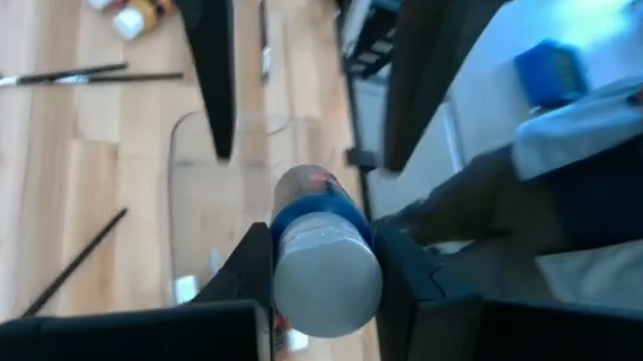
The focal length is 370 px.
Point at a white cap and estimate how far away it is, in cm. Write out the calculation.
Location: (130, 19)
Edges: (119, 33), (140, 13)
Size in pixels = sqrt((140 - 119)^2 + (33 - 13)^2) = 29 px
Physical size: about 3.2 cm
Distance = focal length * physical size / size in pixels = 370 * 3.2 / 29 = 40.8 cm
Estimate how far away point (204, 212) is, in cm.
40.5
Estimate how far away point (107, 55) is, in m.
0.397
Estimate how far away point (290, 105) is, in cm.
50.3
